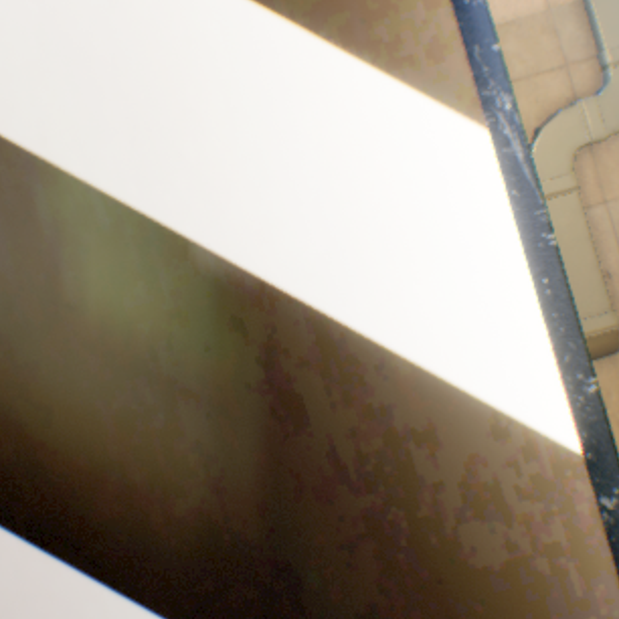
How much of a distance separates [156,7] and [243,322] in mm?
472

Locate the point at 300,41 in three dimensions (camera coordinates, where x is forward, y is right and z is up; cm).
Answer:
(89, -1, 39)

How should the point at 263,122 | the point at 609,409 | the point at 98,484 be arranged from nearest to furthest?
1. the point at 263,122
2. the point at 98,484
3. the point at 609,409

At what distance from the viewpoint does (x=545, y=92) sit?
15.0 ft

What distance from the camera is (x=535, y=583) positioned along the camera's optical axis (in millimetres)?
1005

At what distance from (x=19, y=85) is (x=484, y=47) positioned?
68 cm

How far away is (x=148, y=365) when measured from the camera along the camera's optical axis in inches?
37.0

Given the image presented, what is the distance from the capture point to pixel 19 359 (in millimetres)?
932

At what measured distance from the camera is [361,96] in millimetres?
902

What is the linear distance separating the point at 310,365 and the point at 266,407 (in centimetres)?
9

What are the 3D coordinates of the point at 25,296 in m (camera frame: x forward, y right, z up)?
(0.92, -0.42, 0.02)

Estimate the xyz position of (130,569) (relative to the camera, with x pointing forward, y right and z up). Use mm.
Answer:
(980, -266, -374)

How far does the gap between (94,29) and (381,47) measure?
1.36 ft

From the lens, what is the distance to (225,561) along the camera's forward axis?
0.98 m

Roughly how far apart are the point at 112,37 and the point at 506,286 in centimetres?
67

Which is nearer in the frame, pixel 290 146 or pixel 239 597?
pixel 290 146

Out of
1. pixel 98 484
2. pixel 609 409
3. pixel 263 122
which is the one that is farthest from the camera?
pixel 609 409

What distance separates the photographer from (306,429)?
96cm

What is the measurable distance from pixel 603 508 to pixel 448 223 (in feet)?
1.59

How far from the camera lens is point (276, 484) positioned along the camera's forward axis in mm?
971

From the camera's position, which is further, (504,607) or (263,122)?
(504,607)

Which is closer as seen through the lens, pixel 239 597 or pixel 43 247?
pixel 43 247

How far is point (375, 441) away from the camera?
969 mm
